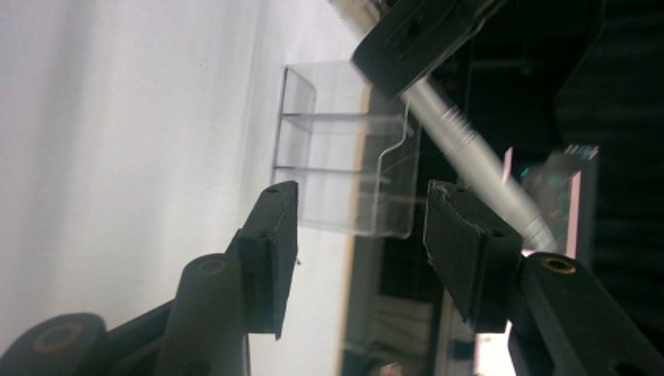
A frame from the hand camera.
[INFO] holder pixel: x=345, y=165
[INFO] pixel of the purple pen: not in view
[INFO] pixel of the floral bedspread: not in frame
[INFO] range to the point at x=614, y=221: 2.32 meters
